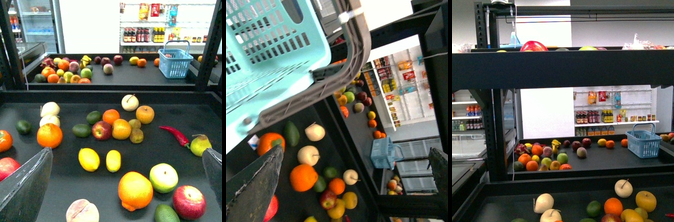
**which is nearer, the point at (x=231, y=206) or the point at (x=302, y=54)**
Looks like the point at (x=231, y=206).

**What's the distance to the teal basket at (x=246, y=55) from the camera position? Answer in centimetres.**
About 40.0 cm.

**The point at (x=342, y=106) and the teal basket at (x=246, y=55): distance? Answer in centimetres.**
The distance is about 80.9 cm.

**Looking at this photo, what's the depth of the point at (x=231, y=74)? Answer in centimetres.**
Approximately 37.9 cm.

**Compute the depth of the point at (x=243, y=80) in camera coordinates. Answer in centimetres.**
I'd estimate 38.4 cm.

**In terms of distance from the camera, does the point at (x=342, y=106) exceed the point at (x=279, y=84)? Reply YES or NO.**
YES

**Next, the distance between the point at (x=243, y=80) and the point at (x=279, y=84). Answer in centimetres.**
Somewhere around 16.3 cm.

